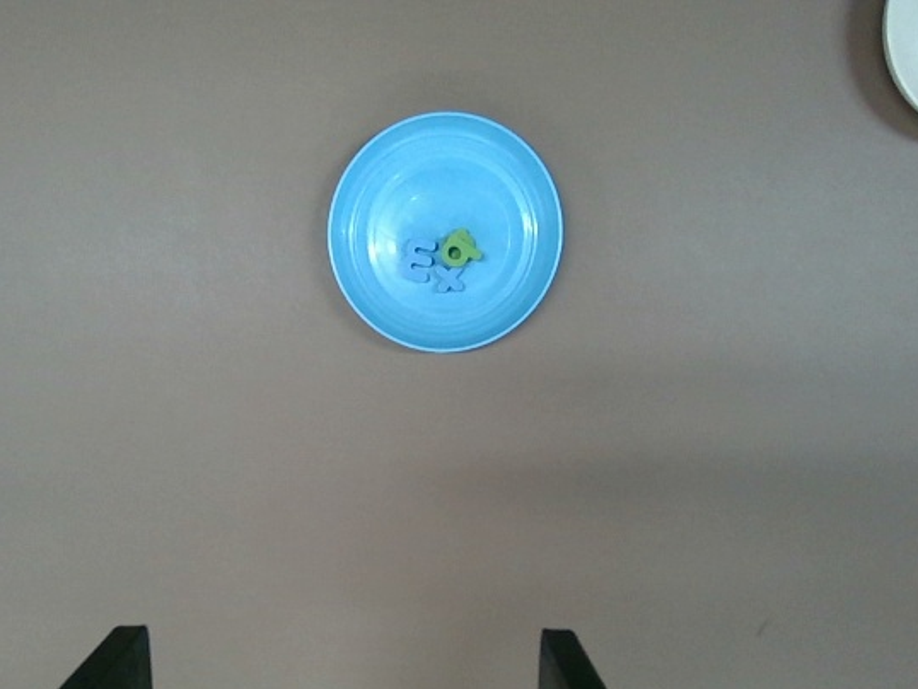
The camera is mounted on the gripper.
For a 4 inches opening, is the blue plate narrow enough? No.
Work out how far the blue plate is from the camera's viewpoint. 22.4 inches.
